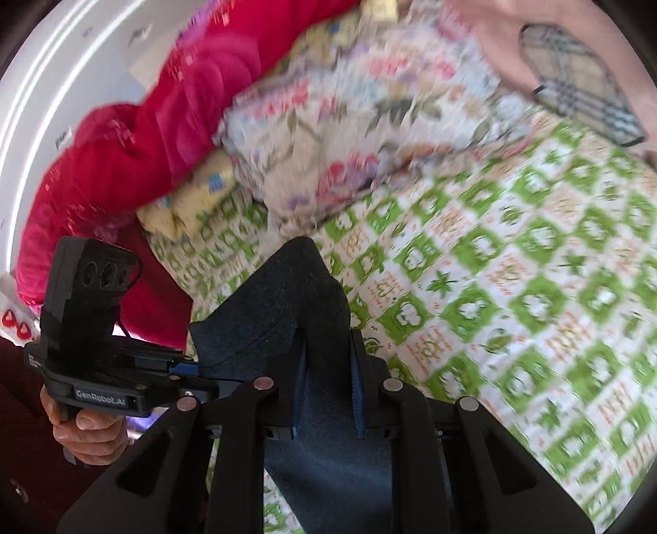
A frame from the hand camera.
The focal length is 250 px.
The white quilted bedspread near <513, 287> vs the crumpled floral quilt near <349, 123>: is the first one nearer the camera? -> Yes.
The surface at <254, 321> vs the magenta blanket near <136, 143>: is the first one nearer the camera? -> Yes.
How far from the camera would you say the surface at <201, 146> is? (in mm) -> Approximately 300 millimetres.
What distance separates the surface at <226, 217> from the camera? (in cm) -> It's about 44.6 centimetres away.
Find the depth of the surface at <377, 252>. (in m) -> 0.280 metres, roughly.
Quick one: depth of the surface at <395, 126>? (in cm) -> 26.3 centimetres from the camera.
